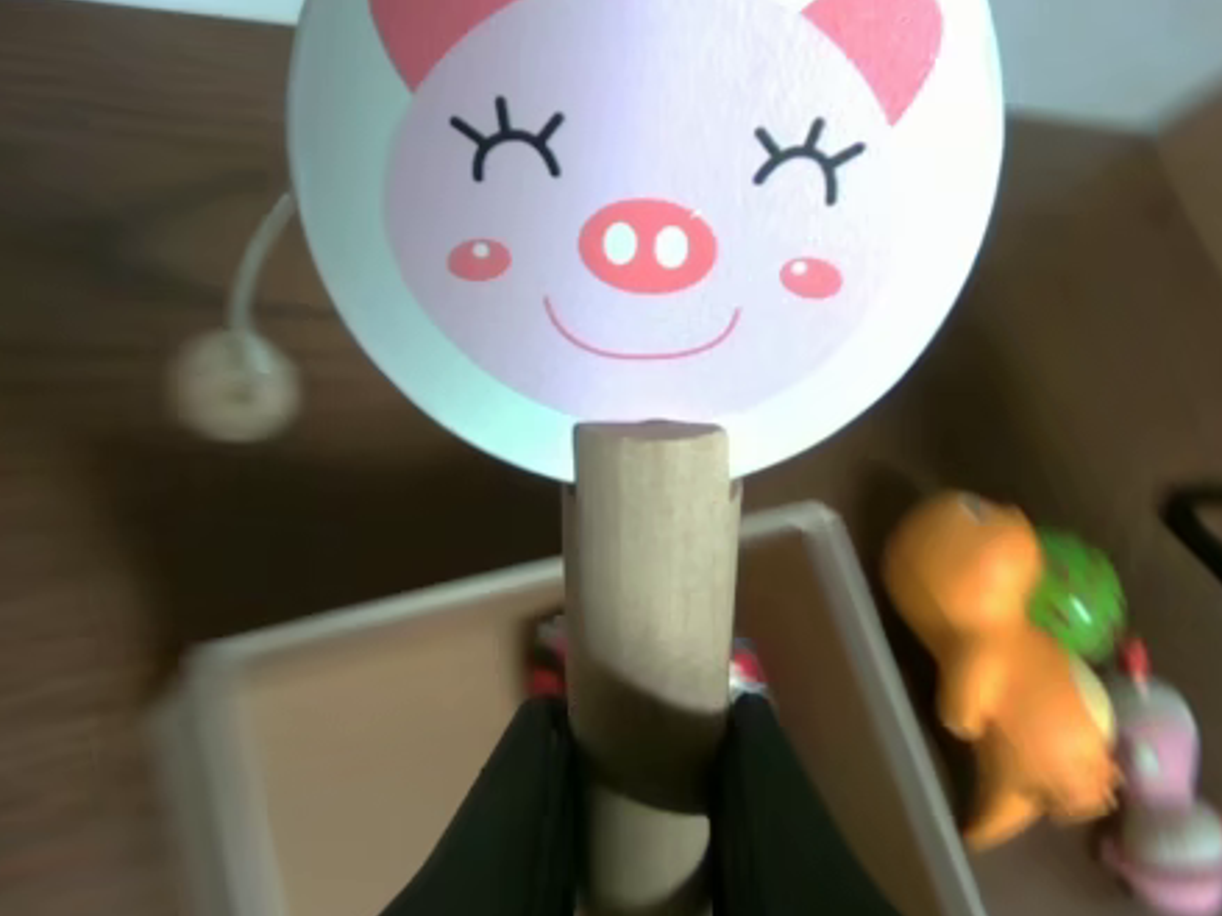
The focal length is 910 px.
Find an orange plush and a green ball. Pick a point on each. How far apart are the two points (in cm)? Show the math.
Orange plush: pixel (1022, 700), depth ≈ 38.5 cm
Green ball: pixel (1078, 597), depth ≈ 41.5 cm
Offset in the image plane ≈ 5.4 cm
Depth offset = 41.5 - 38.5 = 3.0 cm
Straight-line distance = √(offset in the image plane² + depth offset²) = √(5.4² + 3.0²) = 6.2 cm
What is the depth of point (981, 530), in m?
0.41
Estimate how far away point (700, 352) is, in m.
0.08
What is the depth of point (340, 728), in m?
0.29
